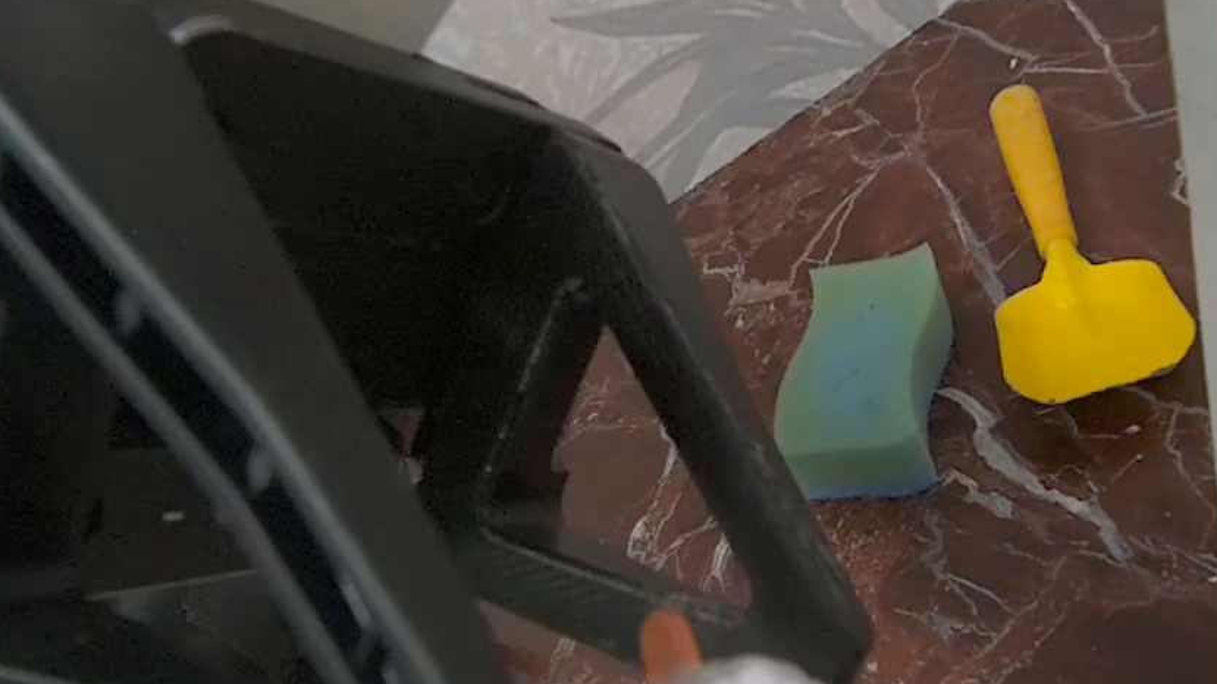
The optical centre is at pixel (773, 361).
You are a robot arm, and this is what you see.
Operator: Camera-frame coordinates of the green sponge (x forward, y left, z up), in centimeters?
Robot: (42.2, -5.5, 2.1)
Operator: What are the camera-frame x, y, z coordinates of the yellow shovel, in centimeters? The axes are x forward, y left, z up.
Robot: (40.9, -14.2, 2.3)
